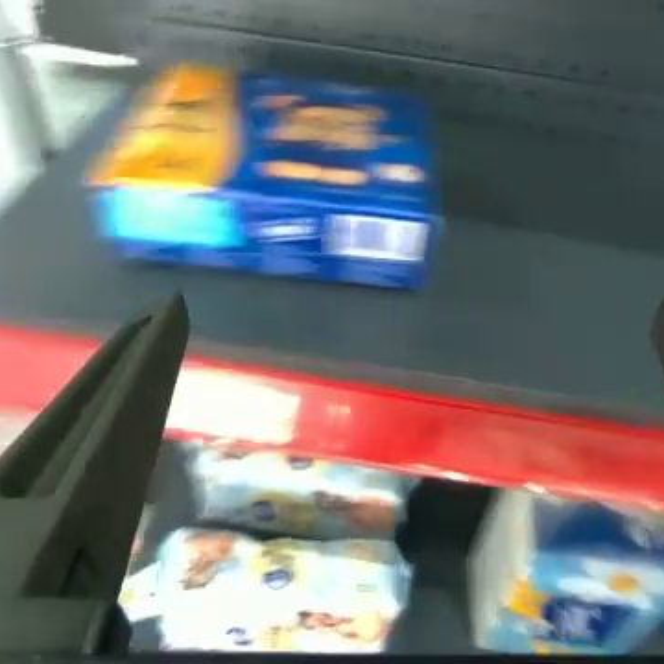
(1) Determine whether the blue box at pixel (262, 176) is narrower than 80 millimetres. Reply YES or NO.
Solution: NO
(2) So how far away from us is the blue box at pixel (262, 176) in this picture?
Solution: around 291 millimetres
